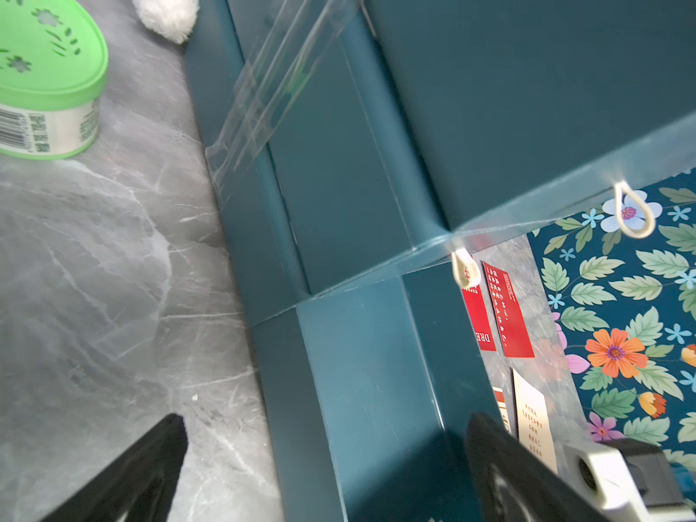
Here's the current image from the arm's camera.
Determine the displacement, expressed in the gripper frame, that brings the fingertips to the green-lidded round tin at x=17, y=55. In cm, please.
13.7 left, then 10.7 up, then 8.8 forward

